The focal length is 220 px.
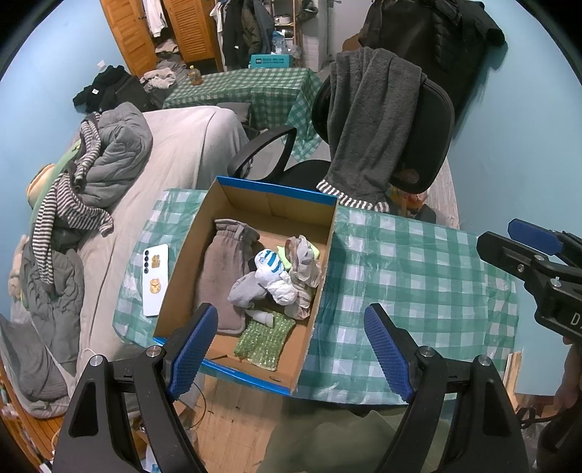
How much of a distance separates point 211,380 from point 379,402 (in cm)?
93.3

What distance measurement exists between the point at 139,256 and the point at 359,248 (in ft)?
1.65

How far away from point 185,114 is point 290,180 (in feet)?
2.86

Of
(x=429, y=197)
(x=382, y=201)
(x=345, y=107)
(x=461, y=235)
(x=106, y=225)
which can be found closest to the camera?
(x=461, y=235)

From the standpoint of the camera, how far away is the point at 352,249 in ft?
1.42

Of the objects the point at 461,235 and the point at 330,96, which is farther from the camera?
the point at 330,96

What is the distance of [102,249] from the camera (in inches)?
29.85

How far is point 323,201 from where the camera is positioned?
1.194 ft

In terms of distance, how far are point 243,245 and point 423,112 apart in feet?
1.91

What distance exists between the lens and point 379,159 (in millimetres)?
626

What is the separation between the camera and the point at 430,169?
1.663 ft

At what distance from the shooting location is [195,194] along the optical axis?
50.8 centimetres

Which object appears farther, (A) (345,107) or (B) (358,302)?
(A) (345,107)

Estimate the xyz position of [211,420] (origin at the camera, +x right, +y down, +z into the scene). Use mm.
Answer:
(-413, 920, 853)

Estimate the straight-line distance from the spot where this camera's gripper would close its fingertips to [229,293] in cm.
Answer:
28.1

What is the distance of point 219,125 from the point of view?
40.36 inches

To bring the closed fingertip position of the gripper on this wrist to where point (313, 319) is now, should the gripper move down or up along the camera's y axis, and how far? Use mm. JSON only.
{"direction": "down", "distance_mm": 63}

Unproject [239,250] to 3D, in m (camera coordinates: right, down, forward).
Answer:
(-0.089, 0.009, 0.391)

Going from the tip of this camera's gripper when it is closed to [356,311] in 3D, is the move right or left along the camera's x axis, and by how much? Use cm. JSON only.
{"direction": "right", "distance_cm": 12.3}

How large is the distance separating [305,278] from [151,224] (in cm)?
41.3

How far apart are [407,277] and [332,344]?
0.651 ft

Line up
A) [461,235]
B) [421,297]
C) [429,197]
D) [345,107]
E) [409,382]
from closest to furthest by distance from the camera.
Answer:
[409,382], [421,297], [461,235], [345,107], [429,197]

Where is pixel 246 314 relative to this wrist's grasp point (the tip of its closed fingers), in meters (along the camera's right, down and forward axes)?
(-0.078, 0.090, 0.257)

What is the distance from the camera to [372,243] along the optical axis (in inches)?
17.05

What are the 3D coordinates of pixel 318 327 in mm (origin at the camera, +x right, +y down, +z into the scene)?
(51, 147, 380)

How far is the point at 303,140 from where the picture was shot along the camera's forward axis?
1.50 meters

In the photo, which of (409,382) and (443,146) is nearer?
(409,382)
